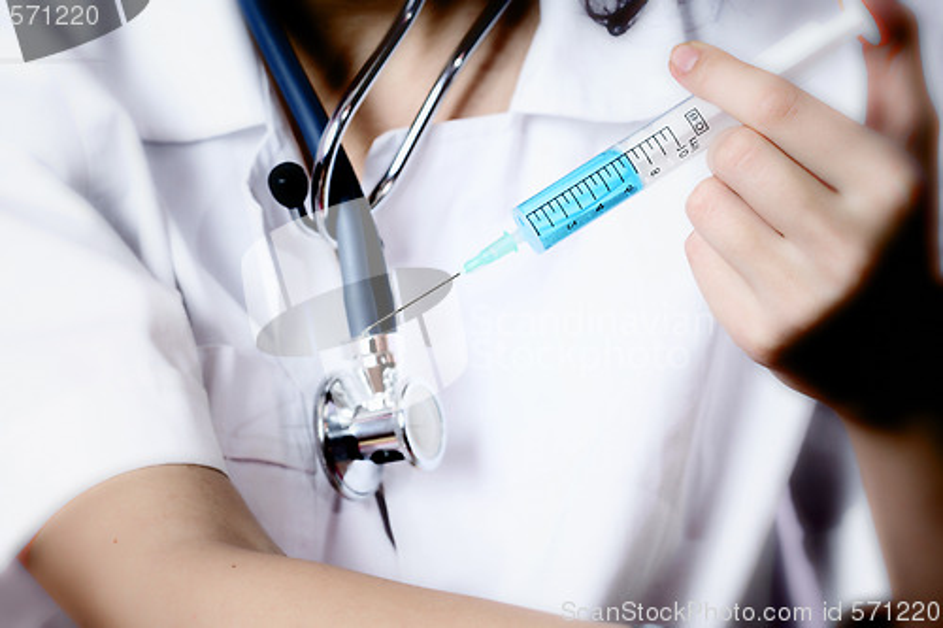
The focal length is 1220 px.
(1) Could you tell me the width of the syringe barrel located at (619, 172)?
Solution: roughly 1.6 centimetres
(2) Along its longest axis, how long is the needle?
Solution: roughly 3.8 centimetres
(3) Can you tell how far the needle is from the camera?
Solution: roughly 38.6 centimetres
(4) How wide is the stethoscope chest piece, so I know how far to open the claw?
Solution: roughly 4.1 centimetres
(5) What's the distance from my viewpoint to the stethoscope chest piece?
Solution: roughly 37.4 centimetres
